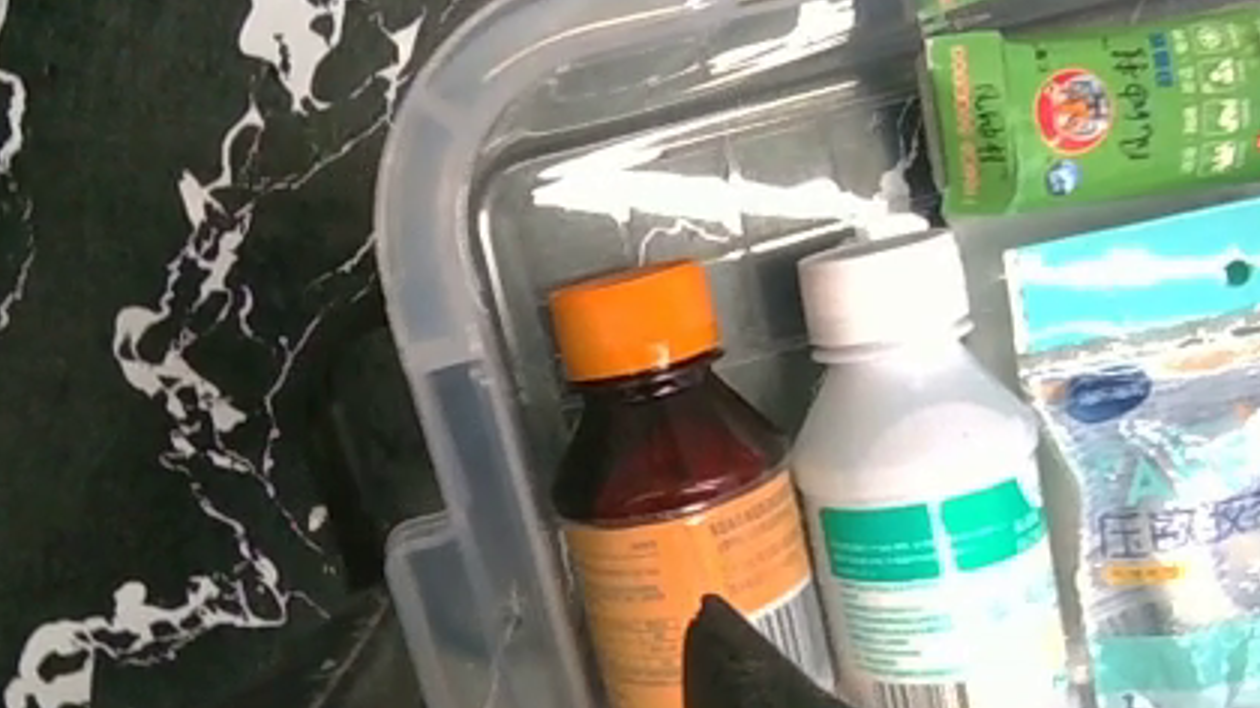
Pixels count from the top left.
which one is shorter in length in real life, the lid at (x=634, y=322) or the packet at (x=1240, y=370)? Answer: the lid
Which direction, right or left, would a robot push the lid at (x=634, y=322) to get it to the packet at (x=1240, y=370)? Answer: right
